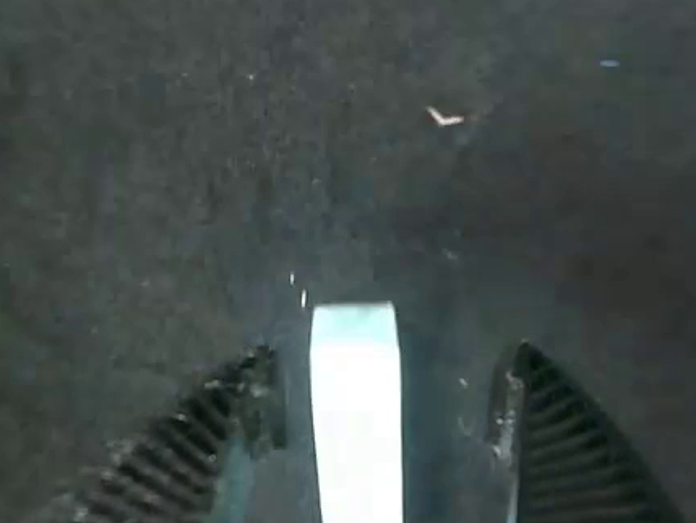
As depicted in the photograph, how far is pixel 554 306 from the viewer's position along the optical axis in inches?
5.87

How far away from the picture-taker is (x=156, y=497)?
0.311ft

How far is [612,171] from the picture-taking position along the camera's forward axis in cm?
13.8

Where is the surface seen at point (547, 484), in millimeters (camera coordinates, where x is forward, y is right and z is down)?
(97, 26, 29)

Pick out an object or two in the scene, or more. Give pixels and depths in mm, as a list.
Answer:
- pale blue eraser block (357,442): 143 mm

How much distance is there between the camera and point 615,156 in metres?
0.14

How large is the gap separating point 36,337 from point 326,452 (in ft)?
0.21

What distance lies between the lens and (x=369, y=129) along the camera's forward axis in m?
0.14

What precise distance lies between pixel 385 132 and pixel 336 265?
0.03 metres

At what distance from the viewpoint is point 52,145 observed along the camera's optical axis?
5.38 inches

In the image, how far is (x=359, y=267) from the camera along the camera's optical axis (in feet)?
0.48

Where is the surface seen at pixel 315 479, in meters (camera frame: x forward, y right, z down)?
(0.168, -0.007, 0.050)

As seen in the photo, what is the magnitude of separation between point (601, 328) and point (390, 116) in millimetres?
62

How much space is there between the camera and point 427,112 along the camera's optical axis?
134 millimetres

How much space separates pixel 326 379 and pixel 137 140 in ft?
0.19

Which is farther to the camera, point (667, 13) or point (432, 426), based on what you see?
point (432, 426)
